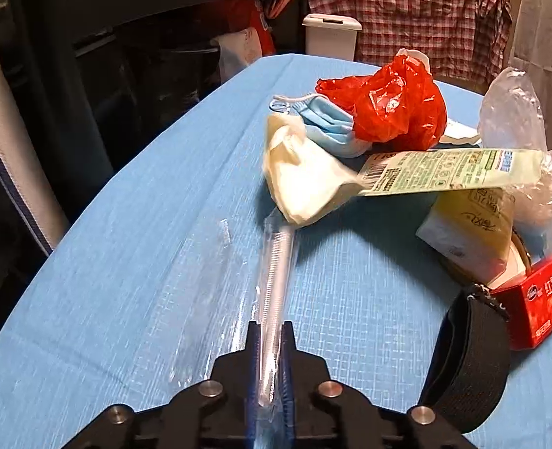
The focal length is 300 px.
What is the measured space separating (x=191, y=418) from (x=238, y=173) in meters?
0.178

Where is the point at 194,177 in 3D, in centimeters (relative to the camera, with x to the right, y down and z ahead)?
(-6.0, -3.5, 21.4)

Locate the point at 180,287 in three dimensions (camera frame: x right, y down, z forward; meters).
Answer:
(-0.050, 0.032, 0.148)

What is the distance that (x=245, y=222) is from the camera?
0.182 m

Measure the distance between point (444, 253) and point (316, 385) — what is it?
0.116m

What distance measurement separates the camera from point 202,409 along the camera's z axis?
0.065 m

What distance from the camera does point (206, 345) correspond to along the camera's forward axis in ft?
0.414

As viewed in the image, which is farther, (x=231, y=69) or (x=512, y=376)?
(x=231, y=69)

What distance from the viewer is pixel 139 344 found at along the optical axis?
0.406 feet

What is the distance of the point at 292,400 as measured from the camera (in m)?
0.073

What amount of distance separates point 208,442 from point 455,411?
0.089m

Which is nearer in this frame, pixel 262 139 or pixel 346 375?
pixel 346 375

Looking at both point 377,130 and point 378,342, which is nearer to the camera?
point 378,342

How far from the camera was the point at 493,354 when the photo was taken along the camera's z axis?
0.086 meters

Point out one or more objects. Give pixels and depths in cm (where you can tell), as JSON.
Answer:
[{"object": "bench", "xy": [154, 209], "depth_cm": 19.0}, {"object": "blue tablecloth", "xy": [123, 229], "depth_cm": 17.7}, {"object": "clear wrapped straw", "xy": [277, 273]}, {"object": "straw wrapper", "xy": [271, 307], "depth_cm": 13.2}, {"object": "black strap", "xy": [466, 367], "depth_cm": 8.4}, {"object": "red plastic bag", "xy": [393, 102], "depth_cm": 18.2}]

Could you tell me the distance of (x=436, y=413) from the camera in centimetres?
6.0

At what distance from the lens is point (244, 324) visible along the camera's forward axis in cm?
13.4

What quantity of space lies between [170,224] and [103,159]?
0.094 meters
